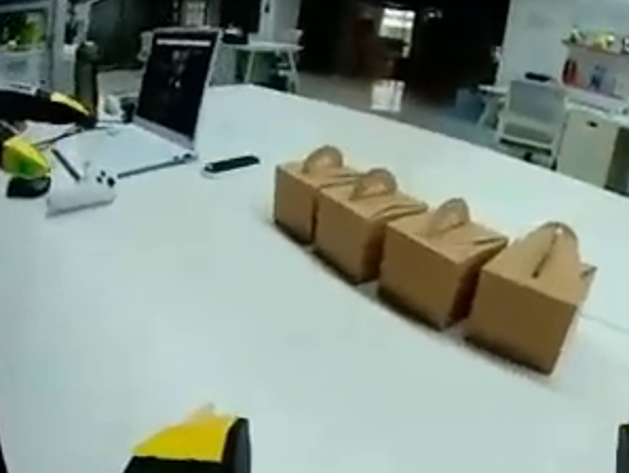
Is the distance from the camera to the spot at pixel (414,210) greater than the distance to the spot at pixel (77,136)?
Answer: no
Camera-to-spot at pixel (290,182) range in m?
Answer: about 0.60m
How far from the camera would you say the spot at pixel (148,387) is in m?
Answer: about 0.35m
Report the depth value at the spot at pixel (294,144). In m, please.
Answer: about 1.06m
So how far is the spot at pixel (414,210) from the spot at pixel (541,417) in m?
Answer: about 0.27m
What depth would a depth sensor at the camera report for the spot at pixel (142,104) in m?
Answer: about 1.06m
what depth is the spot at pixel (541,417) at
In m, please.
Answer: about 0.32m
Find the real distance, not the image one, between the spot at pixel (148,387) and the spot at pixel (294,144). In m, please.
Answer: about 0.79m
